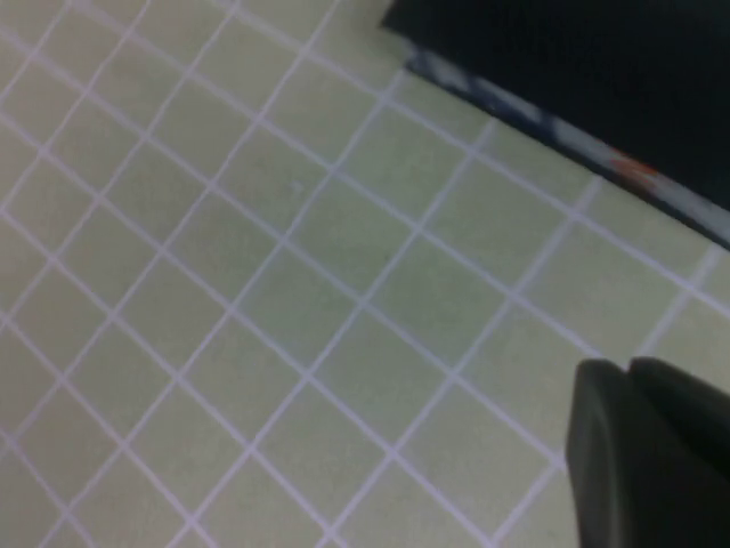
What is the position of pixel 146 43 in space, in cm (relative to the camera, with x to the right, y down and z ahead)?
(-11.2, -12.7, 36.3)

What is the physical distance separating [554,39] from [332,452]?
0.183 meters

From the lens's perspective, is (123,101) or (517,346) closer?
(517,346)

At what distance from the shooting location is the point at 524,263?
0.277 metres

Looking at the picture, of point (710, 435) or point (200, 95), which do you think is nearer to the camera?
point (710, 435)

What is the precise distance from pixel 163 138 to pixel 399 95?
0.122 meters

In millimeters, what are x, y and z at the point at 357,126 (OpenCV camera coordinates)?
(-2, -73, 312)

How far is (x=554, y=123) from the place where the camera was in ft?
0.846

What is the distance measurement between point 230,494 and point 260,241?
11.2 centimetres

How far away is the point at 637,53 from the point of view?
244mm

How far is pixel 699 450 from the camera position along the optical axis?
9.2 cm

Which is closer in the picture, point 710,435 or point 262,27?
point 710,435

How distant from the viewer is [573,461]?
0.118m

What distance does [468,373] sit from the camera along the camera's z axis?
27.5 centimetres

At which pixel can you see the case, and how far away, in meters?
[570,69], 0.254 meters

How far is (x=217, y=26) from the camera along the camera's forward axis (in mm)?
350

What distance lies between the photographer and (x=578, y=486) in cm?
11.3

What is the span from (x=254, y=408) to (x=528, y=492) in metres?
0.119
